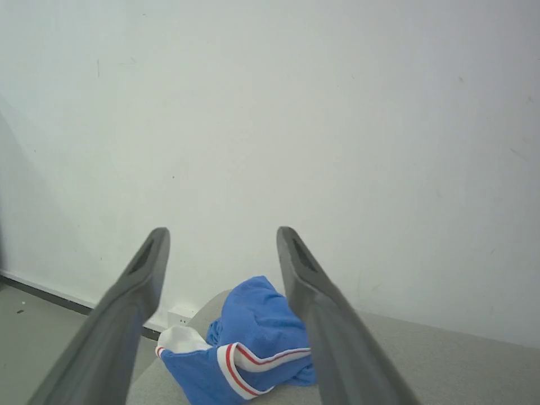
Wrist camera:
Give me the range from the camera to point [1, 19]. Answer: ~80.1 centimetres
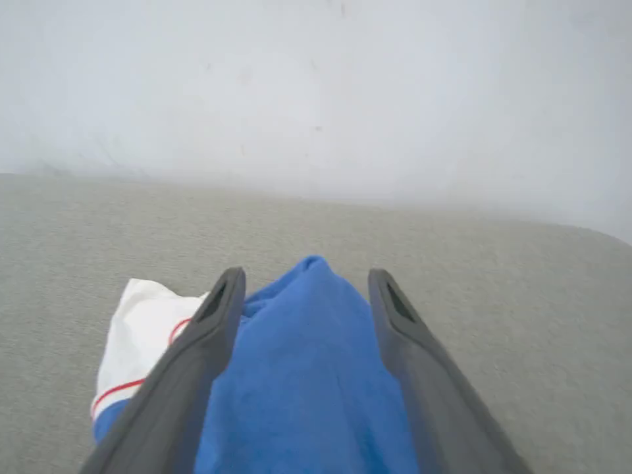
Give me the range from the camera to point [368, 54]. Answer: ~40.4 centimetres
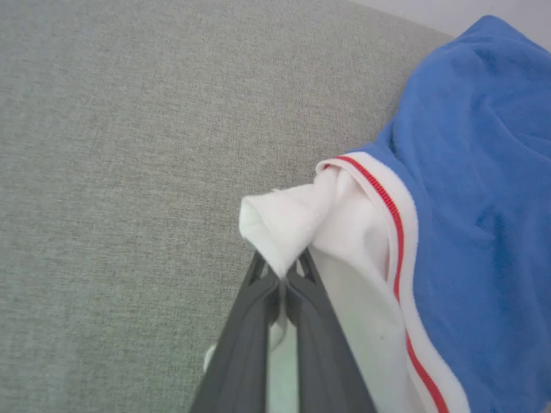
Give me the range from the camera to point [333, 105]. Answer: ~18.7 centimetres
